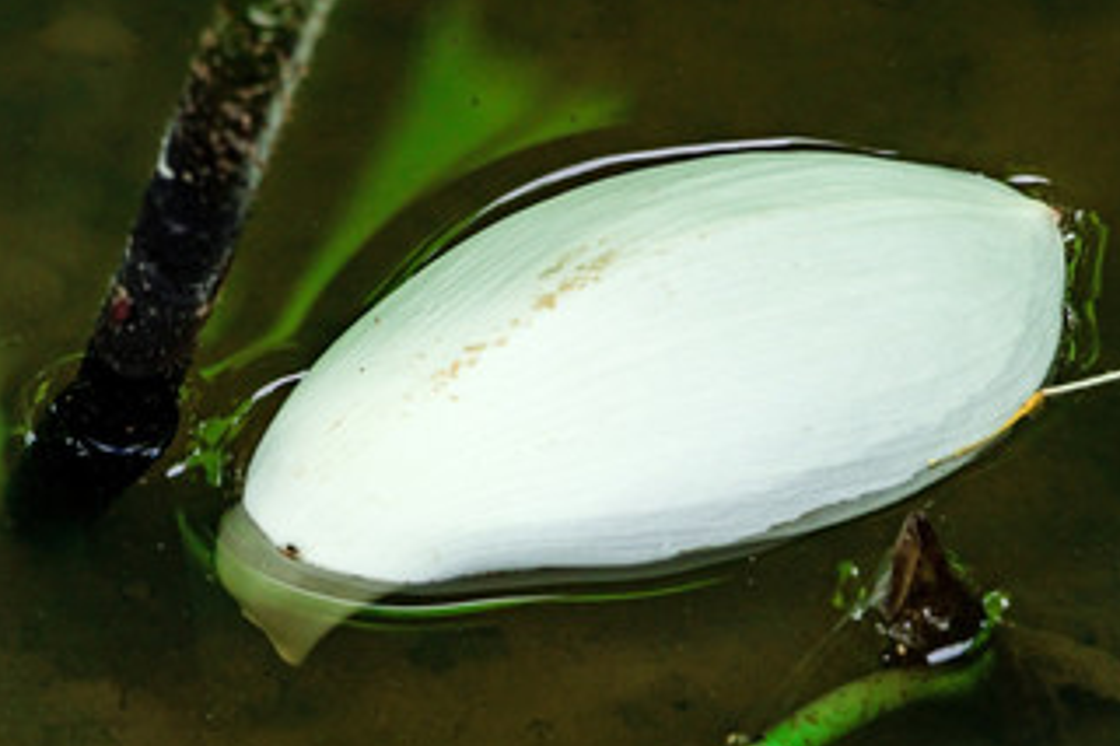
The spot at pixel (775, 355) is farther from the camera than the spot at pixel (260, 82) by 4 cm.
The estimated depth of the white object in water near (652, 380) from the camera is 33 cm.
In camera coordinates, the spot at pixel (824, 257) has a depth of 33 cm.
